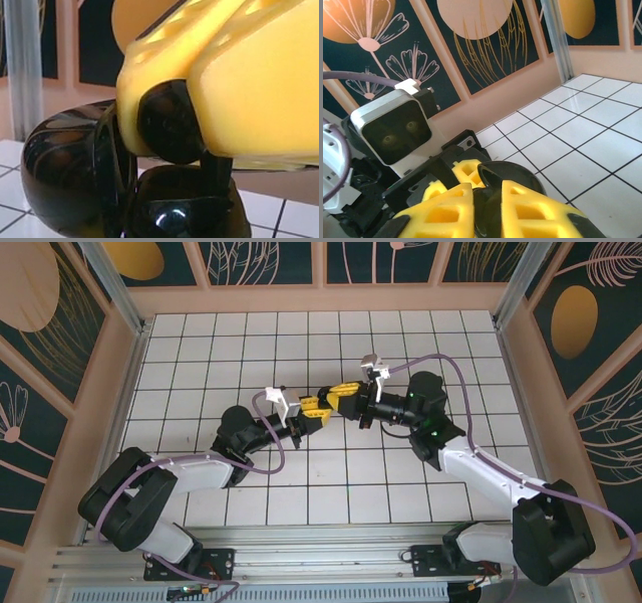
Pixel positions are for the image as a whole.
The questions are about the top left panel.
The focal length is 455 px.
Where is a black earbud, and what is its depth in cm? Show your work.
Location: (169, 121)
Edges: (155, 86), (179, 162)
Apparent span = sqrt((179 - 155)**2 + (162 - 86)**2) = 80 px
Actual span ~ 1.5 cm
Distance from the camera = focal length * actual span / apparent span = 455 * 1.5 / 80 = 8.5 cm
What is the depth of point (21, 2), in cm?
76.9
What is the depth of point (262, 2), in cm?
8.9
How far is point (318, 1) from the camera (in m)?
0.075
